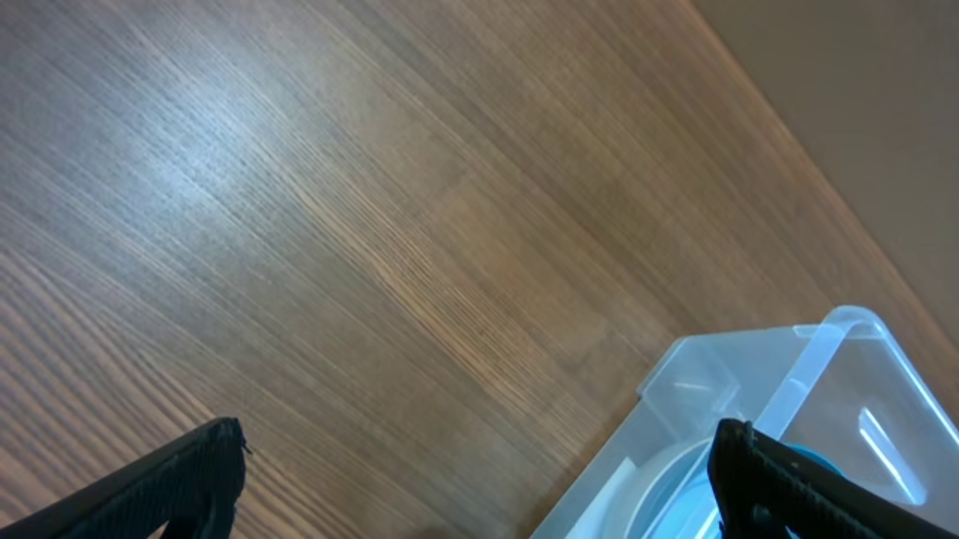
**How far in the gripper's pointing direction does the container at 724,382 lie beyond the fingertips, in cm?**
About 18.4 centimetres

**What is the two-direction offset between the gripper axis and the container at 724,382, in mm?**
Right 161 millimetres, down 134 millimetres

